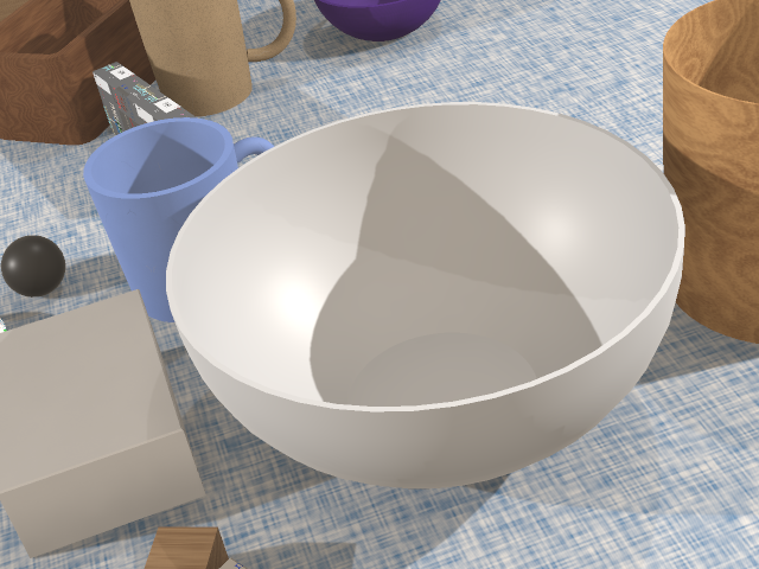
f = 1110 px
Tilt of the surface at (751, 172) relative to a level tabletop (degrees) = 89°
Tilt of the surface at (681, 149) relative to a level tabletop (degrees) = 89°
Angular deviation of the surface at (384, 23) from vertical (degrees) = 25°
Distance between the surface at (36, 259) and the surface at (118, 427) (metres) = 0.18 m
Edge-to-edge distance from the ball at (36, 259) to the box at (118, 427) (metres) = 0.08 m
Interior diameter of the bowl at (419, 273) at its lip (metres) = 0.22 m
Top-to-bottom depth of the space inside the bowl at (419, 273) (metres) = 0.10 m
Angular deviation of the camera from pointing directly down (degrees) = 53°
